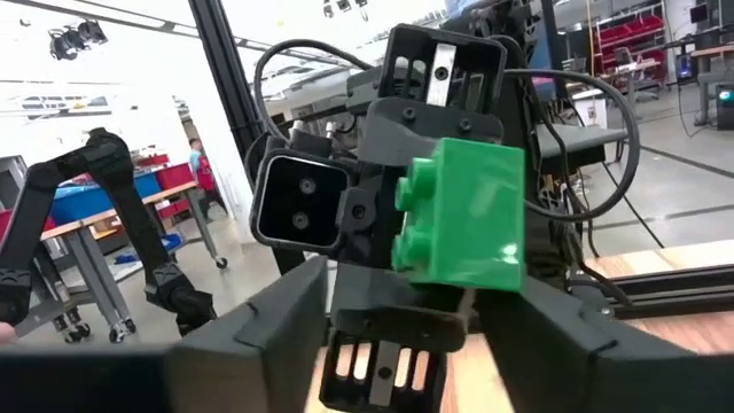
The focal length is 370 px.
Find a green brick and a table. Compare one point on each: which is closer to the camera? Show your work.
Green brick: pixel (466, 215), depth ~ 8.4 cm
Table: pixel (651, 266), depth ~ 56.6 cm
Depths: 8.4 < 56.6
Answer: green brick
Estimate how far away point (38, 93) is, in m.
3.488
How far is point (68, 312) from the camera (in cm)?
267.2
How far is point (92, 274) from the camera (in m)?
2.554
